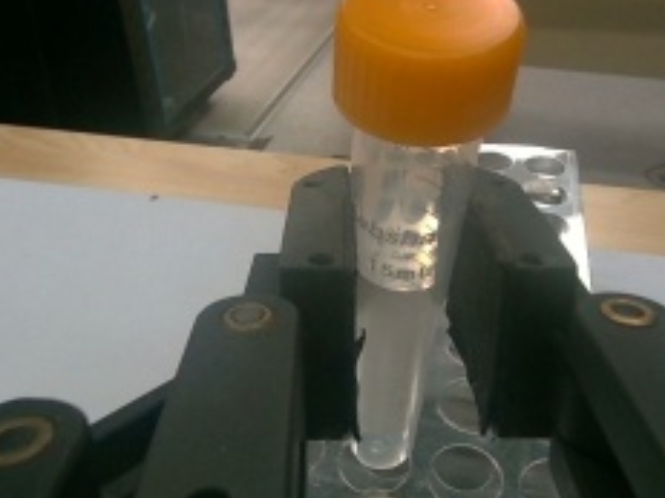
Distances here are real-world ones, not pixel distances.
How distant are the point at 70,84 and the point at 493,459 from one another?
4.974 ft

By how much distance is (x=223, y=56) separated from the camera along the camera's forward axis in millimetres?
2010

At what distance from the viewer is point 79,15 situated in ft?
4.562

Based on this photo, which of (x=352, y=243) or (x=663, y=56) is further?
(x=663, y=56)

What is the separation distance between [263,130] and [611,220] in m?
1.607

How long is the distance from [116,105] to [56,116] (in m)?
0.142

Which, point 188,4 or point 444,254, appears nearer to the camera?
point 444,254

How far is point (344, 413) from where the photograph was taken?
0.268 feet

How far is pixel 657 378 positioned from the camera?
6.0cm

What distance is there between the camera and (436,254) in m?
0.079

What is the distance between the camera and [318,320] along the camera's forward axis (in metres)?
0.076

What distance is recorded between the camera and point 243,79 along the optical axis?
2243 millimetres

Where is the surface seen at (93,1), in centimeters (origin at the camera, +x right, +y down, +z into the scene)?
(-52.9, -55.0, 138.6)

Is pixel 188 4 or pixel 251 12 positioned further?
pixel 251 12

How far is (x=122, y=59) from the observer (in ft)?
4.849

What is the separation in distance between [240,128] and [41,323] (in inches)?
66.37

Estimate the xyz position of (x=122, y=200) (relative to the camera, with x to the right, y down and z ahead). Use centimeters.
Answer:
(-13.3, -3.1, 40.3)

